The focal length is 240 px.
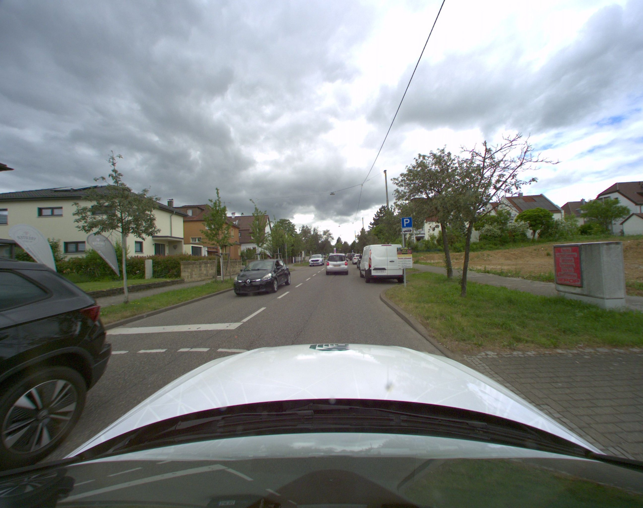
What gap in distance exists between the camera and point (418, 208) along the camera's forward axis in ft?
34.1

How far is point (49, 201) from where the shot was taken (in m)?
19.6

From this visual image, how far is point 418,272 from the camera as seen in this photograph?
16273 mm

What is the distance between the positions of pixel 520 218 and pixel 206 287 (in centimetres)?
5505

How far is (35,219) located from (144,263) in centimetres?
1371

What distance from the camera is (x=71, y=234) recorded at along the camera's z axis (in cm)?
1957

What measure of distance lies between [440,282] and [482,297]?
366 centimetres

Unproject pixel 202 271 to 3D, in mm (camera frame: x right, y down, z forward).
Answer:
(-8668, 1316, 16923)

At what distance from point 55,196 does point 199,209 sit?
54.6 ft

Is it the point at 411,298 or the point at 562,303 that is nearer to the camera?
the point at 562,303

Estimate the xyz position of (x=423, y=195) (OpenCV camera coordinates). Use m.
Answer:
(4.78, -2.73, 11.75)

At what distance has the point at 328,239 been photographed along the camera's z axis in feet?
239

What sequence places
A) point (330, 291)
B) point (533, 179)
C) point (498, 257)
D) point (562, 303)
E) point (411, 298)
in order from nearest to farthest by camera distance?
point (562, 303)
point (533, 179)
point (411, 298)
point (330, 291)
point (498, 257)

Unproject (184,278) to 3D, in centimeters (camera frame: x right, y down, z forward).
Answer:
(-878, 157, 1493)

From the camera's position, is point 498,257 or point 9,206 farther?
point 498,257

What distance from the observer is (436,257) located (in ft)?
111

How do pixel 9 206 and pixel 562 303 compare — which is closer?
pixel 562 303

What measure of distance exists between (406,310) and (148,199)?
9333 mm

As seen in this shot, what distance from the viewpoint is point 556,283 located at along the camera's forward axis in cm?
582

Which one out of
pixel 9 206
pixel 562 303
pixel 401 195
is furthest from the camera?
pixel 9 206

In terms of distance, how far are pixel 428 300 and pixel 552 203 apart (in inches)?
2667

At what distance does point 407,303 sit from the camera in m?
6.55

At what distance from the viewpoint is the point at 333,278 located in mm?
15559
